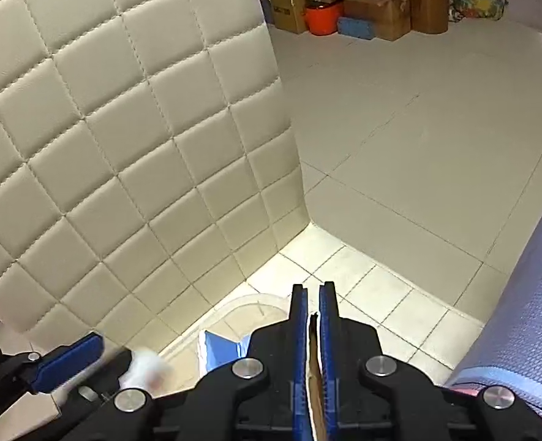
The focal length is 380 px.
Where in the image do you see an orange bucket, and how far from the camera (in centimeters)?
(324,18), 193.3 centimeters

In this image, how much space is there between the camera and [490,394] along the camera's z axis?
64mm

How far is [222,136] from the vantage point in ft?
1.239

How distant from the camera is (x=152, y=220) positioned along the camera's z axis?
0.379 meters

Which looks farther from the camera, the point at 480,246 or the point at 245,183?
the point at 480,246

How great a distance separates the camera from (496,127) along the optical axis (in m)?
1.264

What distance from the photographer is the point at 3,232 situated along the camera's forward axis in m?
0.270

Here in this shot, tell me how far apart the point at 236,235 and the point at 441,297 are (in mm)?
699

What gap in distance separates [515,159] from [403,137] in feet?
1.455

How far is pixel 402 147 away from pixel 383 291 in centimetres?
95.7

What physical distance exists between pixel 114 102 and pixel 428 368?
43.6 cm

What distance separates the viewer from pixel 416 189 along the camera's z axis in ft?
3.846

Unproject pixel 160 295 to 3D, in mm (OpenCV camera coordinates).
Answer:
(-135, 91, 440)

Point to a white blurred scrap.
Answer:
(147, 371)

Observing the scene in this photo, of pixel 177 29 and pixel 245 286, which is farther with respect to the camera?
pixel 245 286

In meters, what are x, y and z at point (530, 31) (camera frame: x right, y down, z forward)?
(1.592, -1.170, 1.713)

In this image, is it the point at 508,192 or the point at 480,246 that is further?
the point at 508,192

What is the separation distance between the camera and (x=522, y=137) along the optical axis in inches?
47.23

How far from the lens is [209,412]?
6.8 centimetres
